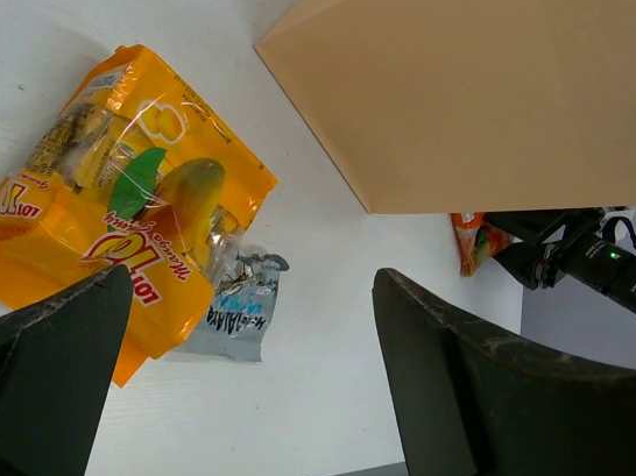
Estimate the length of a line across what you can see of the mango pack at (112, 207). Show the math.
Physical span ~ 13.0 cm
Edge pixels: (36, 146), (215, 291)
Span in the image = sqrt((215 - 36)**2 + (291 - 146)**2) = 230 px
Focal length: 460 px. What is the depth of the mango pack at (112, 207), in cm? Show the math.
Distance from the camera = focal length * physical span / span in the image = 460 * 13.0 / 230 = 26.0 cm
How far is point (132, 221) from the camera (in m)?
0.241
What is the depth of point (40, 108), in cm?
28.2
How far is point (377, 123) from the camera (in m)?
0.379
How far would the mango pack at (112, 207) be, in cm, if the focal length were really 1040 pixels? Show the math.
Distance from the camera = focal length * physical span / span in the image = 1040 * 13.0 / 230 = 58.8 cm
